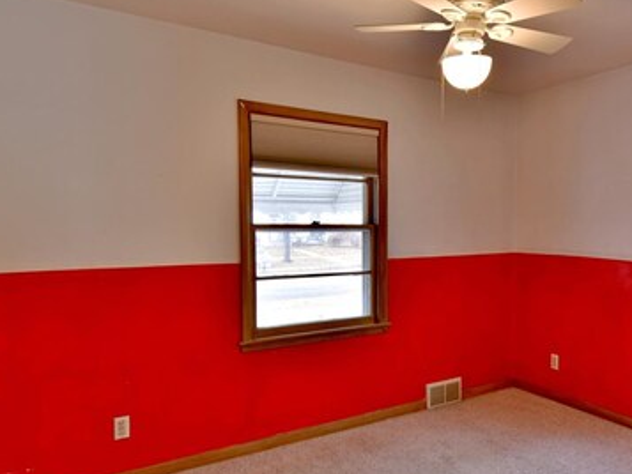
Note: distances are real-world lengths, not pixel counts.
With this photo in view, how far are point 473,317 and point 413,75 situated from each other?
1.90 meters

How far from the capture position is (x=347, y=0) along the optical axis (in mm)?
2822

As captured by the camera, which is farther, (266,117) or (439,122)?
(439,122)

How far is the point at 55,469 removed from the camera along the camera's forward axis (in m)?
2.99

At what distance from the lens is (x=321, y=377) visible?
3715 millimetres

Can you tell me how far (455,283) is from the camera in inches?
167

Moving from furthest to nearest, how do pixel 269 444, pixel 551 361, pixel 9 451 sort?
pixel 551 361 > pixel 269 444 > pixel 9 451

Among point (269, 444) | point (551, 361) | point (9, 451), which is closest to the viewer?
point (9, 451)

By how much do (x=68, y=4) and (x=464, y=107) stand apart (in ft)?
8.62

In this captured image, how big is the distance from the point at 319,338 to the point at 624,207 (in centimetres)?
226

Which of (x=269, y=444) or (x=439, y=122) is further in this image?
(x=439, y=122)

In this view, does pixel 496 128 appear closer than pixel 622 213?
No

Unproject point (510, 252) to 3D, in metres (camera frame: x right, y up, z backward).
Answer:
(1.63, -0.12, -4.51)

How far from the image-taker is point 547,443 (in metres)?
3.35

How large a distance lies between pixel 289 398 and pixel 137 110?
74.9 inches

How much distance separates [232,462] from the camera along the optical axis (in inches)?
132

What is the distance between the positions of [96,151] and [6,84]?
0.46 metres

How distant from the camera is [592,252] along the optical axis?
3860mm

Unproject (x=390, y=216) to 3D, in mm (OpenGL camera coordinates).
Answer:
(538, 139, -3946)

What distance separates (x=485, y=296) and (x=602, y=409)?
123cm

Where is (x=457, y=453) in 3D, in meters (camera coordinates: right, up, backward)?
(0.88, -1.34, -3.29)

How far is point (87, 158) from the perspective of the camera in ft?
10.2

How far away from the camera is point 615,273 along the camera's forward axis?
368 cm
